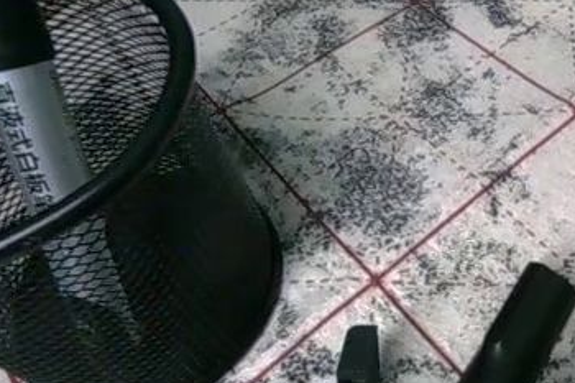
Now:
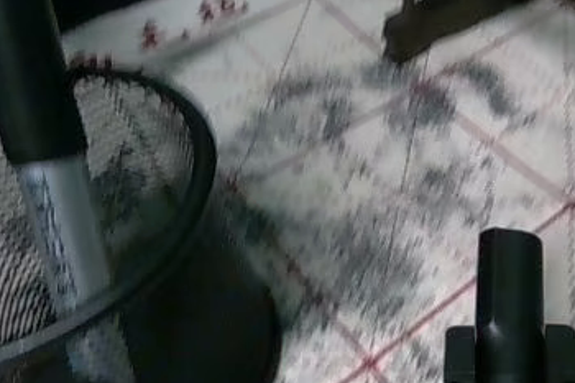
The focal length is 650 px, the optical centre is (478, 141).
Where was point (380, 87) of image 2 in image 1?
[371, 5]
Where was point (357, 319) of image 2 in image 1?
[360, 237]
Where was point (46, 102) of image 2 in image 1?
[3, 2]
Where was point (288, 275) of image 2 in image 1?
[285, 197]
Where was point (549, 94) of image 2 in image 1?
[551, 4]
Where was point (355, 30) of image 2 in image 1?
out of view
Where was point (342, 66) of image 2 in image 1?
out of view
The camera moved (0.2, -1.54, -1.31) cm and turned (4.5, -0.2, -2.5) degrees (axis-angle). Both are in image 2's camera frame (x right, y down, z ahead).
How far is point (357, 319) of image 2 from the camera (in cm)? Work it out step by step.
Match in image 1: (360, 237)
Lens distortion: small
With the camera's turn undone = (360, 237) rotated by (-4.5, 0.2, 2.5) degrees = (355, 284)
Disparity in y = 284 − 319 = -35 px
Pixels from centre = 284 − 141 = 143 px
Depth = (focal length × move down − pixels from centre × move ahead) / disparity = (650 × (-1.54) − 143 × (-1.31)) / (-35) = (-1001 − (-187.33)) / (-35) = -813.67 / (-35) = 23.2 cm
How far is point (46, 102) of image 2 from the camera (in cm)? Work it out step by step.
Match in image 1: (3, 2)
Lens distortion: too large to triangulate
Estimated depth ≈ 16.5 cm
